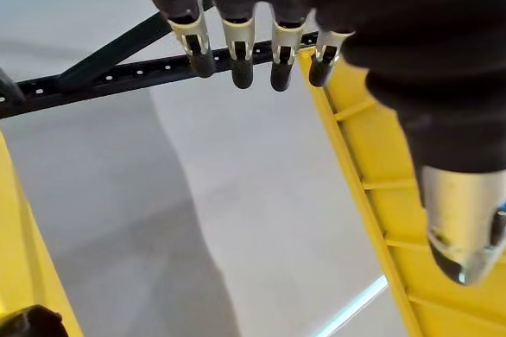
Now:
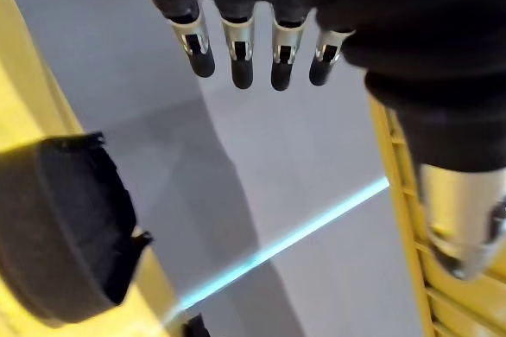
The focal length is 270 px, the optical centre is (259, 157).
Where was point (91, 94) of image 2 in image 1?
[74, 211]
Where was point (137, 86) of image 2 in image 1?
[123, 199]
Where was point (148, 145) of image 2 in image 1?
[129, 261]
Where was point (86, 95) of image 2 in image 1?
[69, 212]
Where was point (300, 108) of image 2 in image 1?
[287, 207]
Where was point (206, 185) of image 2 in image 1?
[191, 301]
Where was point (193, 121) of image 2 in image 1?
[179, 230]
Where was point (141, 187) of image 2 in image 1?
[116, 311]
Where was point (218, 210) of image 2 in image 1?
[204, 332]
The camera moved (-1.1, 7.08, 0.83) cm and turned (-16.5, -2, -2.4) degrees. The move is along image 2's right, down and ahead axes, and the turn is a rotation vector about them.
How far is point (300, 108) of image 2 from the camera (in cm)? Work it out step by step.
Match in image 1: (287, 207)
Lens distortion: small
With the camera's turn undone = (287, 207) rotated by (16.5, 2, 2.4) degrees = (296, 130)
Disparity in y = 130 − 108 = 22 px
Pixels from centre = 130 − 157 = -27 px
Depth = (focal length × move down − pixels from centre × move ahead) / disparity = (270 × 7.08 − (-27) × 0.83) / 22 = (1911.6 − (-22.41)) / 22 = 1934.01 / 22 = 87.9 cm
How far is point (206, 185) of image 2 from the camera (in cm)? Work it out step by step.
Match in image 1: (191, 301)
Lens distortion: small
With the camera's turn undone = (191, 301) rotated by (16.5, 2, 2.4) degrees = (203, 209)
Disparity in y = 209 − 185 = 24 px
Pixels from centre = 209 − 157 = 52 px
Depth = (focal length × move down − pixels from centre × move ahead) / disparity = (270 × 7.08 − 52 × 0.83) / 24 = (1911.6 − 43.16) / 24 = 1868.44 / 24 = 77.9 cm
